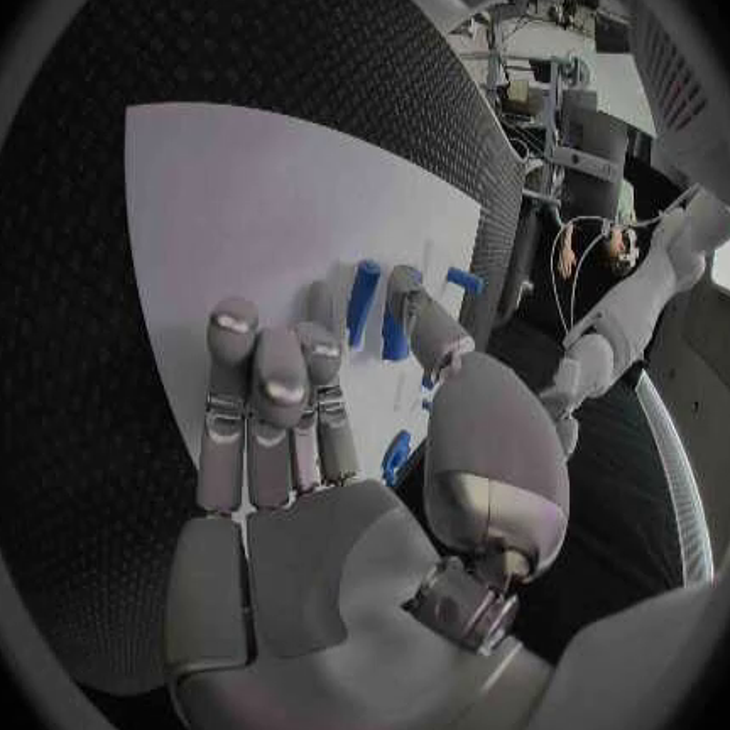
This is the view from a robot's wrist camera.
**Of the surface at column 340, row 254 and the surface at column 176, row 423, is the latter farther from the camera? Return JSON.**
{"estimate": false}

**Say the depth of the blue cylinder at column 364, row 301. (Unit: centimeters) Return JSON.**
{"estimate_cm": 15.4}

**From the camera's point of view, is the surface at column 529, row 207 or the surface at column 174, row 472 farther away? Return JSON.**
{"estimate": "surface at column 529, row 207"}

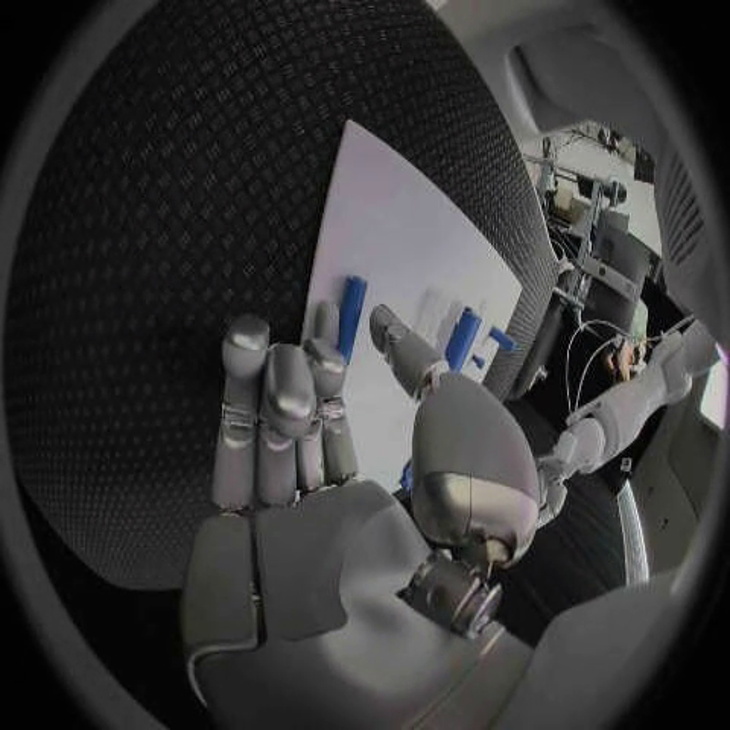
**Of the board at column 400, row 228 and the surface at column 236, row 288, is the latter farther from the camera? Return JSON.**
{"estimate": false}

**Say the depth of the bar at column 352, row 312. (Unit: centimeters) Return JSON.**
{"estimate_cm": 12.4}

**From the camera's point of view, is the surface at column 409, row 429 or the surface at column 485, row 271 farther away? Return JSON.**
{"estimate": "surface at column 409, row 429"}

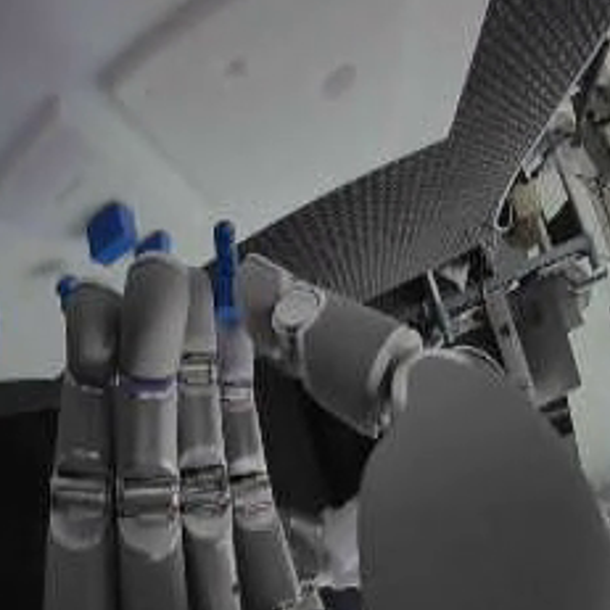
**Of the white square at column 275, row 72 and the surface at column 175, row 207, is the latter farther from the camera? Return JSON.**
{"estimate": true}

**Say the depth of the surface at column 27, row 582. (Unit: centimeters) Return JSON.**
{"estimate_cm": 27.8}

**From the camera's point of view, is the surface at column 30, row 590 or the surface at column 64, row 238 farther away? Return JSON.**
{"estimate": "surface at column 30, row 590"}

